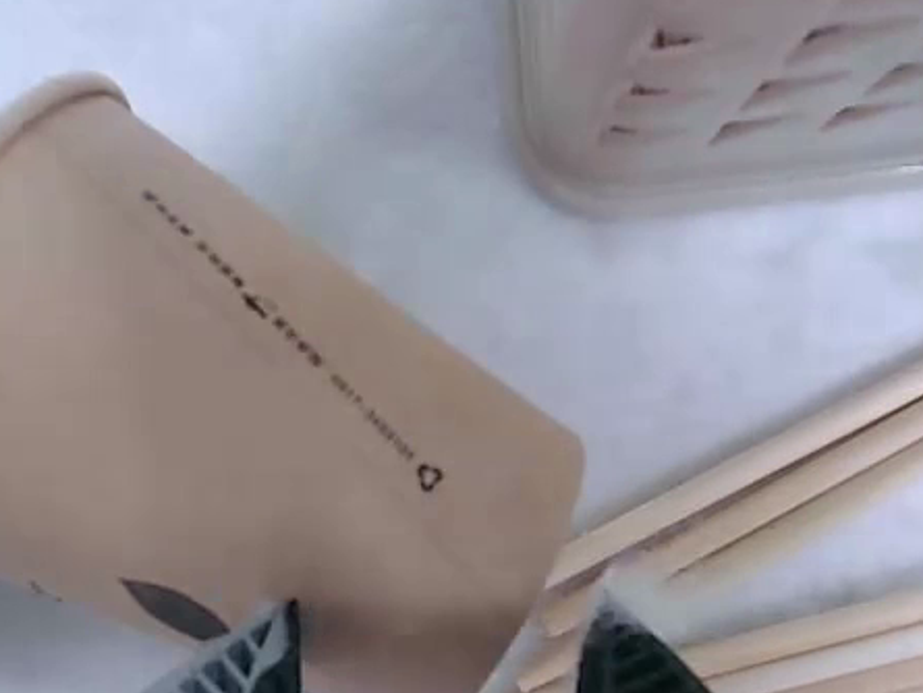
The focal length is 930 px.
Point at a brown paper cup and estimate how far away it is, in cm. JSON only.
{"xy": [117, 395], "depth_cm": 11.3}
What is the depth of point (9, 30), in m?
0.180
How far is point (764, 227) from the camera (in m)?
0.165
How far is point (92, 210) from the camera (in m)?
0.111
